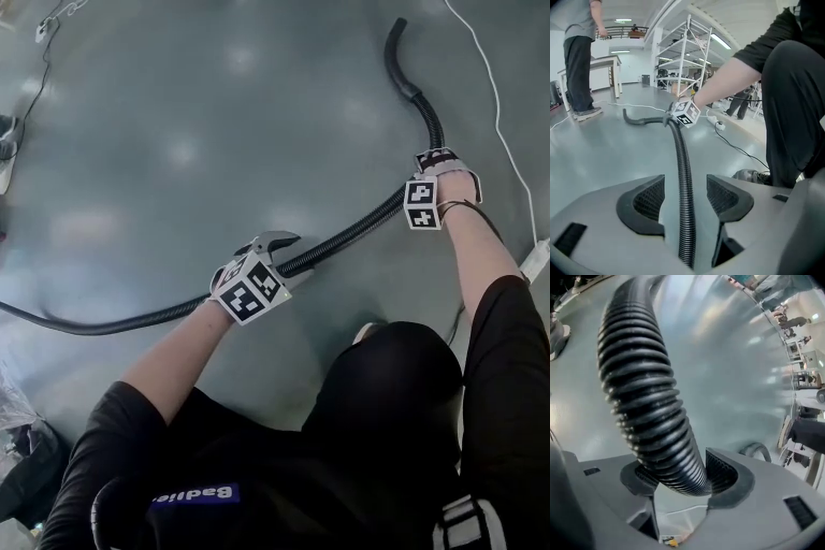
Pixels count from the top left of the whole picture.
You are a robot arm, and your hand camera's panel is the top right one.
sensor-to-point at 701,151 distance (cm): 42.1
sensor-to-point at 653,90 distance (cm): 187.2
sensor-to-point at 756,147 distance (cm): 53.6
